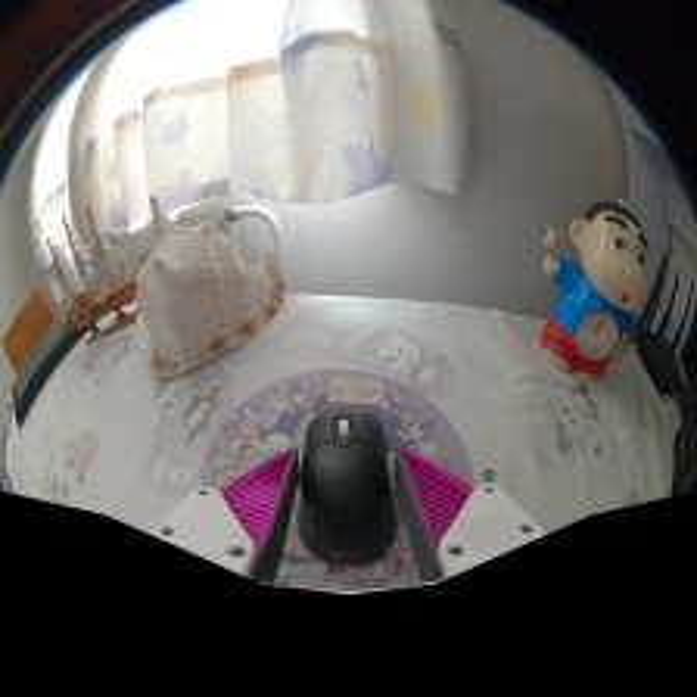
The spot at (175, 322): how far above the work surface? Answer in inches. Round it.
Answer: 3
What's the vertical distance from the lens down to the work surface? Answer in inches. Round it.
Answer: 8
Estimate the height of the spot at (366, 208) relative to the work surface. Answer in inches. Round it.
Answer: 2
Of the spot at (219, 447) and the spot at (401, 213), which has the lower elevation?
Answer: spot at (219, 447)
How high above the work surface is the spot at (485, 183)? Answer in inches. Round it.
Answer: 6
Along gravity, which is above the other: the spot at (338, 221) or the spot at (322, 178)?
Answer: spot at (322, 178)
